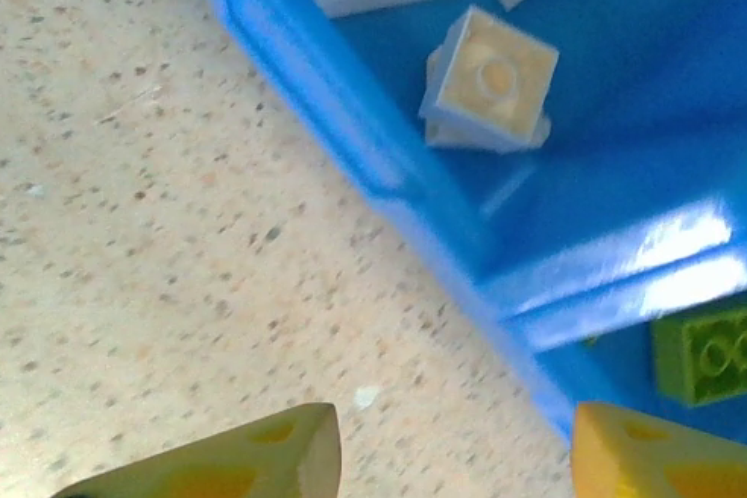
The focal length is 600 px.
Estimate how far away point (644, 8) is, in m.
0.240
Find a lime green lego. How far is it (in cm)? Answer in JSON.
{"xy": [712, 357], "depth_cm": 22.7}
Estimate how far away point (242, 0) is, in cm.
14.7
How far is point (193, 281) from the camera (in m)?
0.186
